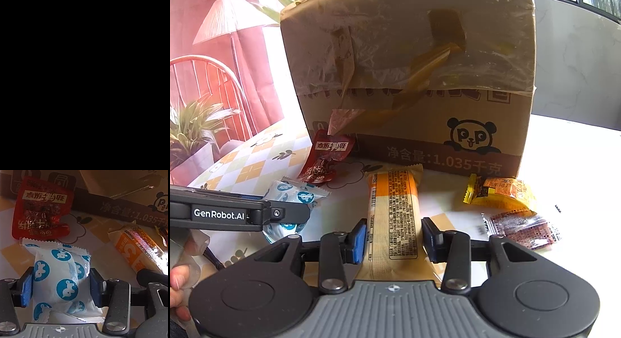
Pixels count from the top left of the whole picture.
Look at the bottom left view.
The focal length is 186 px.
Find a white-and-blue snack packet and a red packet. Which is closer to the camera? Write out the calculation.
White-and-blue snack packet: at (63, 281), depth ≈ 12.8 cm
Red packet: at (41, 215), depth ≈ 21.8 cm
Depths: 12.8 < 21.8
Closer: white-and-blue snack packet
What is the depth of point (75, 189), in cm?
23.5
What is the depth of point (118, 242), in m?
0.219
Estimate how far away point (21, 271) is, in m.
0.172
